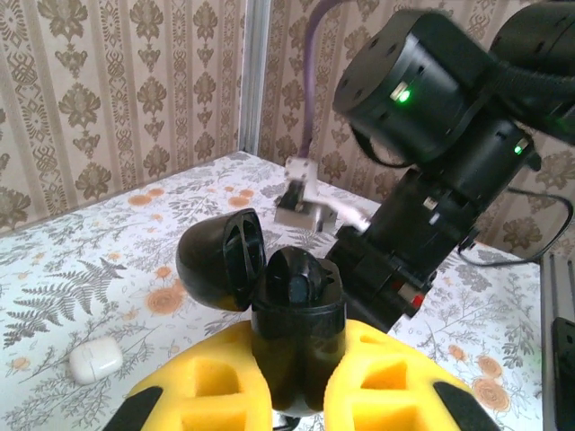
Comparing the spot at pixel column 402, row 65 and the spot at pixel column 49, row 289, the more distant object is the spot at pixel column 49, row 289.
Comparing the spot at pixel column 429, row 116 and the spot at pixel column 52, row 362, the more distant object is the spot at pixel column 52, row 362.
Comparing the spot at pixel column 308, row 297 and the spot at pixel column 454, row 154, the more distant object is the spot at pixel column 454, row 154.
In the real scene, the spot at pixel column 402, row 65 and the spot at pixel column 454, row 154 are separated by 7 centimeters, point to point.
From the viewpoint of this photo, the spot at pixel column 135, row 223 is 58 centimeters away.
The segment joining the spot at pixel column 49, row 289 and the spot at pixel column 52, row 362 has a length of 12 centimeters.
